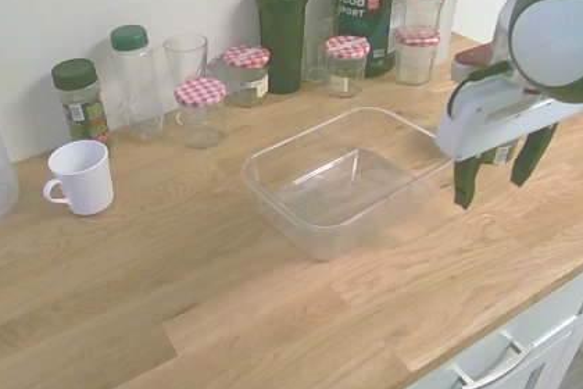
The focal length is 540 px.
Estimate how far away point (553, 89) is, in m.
0.407
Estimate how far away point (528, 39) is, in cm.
39.9
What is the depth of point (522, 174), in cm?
65.7
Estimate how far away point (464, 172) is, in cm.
60.8
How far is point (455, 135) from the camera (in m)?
0.539
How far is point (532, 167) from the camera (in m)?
0.644
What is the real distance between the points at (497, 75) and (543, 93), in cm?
5.0
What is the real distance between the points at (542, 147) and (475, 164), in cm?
10.4
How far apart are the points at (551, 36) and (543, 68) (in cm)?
2.5
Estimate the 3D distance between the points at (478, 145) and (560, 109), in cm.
11.1
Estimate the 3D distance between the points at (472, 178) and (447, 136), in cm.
8.3
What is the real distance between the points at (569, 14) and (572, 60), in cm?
3.1
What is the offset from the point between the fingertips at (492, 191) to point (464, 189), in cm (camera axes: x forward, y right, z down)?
-3.4, -4.8, -0.3
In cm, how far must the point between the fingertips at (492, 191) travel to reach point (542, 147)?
7.4
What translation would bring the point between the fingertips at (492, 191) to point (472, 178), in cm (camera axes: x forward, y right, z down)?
-5.5, -4.7, -1.6
